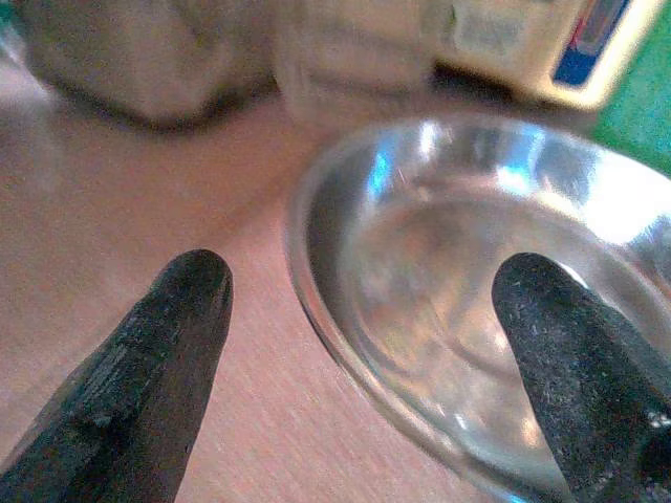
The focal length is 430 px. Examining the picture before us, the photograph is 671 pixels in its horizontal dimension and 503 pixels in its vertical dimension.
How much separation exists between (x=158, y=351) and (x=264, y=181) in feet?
0.458

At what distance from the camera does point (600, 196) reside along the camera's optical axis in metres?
0.174

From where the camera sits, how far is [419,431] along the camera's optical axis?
111 millimetres

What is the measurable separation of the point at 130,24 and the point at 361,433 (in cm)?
17.7

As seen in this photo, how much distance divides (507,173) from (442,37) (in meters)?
0.109

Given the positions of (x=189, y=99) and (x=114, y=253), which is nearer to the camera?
(x=114, y=253)

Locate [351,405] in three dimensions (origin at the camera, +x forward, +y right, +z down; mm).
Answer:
(122, 3, 44)

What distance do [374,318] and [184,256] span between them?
0.069 metres

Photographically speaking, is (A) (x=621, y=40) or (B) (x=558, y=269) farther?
(A) (x=621, y=40)

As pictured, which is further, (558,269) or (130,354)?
(558,269)

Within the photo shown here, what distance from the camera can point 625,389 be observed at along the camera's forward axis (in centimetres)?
6.2

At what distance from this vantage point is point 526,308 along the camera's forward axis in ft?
0.285

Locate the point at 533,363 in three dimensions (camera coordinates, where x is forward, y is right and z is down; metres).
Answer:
(0.084, 0.039, 0.022)

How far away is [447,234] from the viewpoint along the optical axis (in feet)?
0.558

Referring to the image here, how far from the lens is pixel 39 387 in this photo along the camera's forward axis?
12.1 cm

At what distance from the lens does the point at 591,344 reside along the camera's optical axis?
7.0cm

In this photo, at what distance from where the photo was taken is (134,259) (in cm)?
15.8
